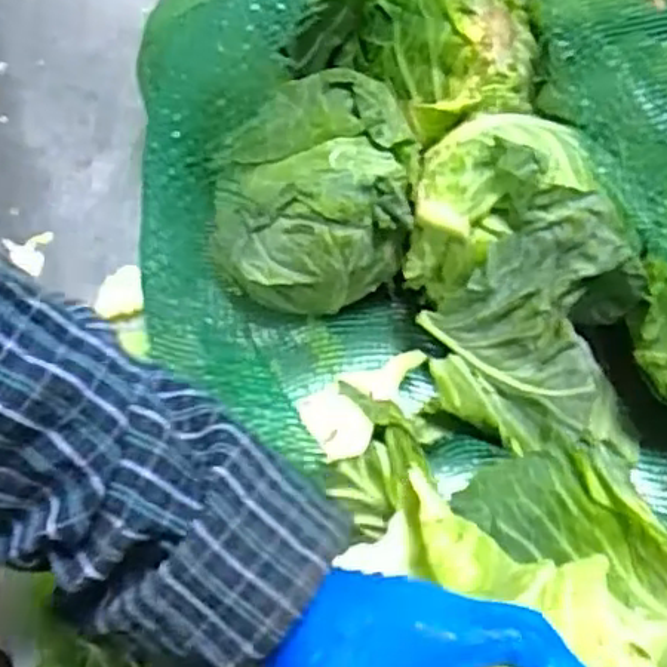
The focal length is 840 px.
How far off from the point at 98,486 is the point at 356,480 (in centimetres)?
19.8

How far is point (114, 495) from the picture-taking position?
357 millimetres

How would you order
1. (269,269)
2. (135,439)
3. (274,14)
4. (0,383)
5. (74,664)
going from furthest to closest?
(269,269), (74,664), (274,14), (135,439), (0,383)

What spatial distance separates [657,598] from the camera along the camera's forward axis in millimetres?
507

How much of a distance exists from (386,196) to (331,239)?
0.046 meters

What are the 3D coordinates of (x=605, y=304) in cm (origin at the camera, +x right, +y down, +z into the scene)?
(18.3, -2.0, 55.3)

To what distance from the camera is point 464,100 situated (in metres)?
0.570

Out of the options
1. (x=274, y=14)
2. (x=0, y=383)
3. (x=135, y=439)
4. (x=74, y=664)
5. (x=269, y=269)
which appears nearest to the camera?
(x=0, y=383)

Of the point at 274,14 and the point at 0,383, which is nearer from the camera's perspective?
the point at 0,383

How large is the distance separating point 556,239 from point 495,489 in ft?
0.516

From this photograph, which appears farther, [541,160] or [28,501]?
[541,160]

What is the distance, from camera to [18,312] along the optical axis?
1.101 ft

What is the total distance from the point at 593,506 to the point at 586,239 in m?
0.159

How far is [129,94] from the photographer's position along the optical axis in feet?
2.380

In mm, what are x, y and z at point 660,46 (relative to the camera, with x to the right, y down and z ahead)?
(239, -209, 578)

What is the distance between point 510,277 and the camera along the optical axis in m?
0.522

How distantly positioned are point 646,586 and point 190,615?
29.0 centimetres

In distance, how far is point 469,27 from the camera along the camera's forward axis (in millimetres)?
589

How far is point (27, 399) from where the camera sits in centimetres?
33.2

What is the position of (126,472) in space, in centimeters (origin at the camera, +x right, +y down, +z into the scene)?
(-8.4, 5.5, 35.8)

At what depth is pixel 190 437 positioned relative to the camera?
39.2 cm

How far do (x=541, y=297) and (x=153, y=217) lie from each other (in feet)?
0.789
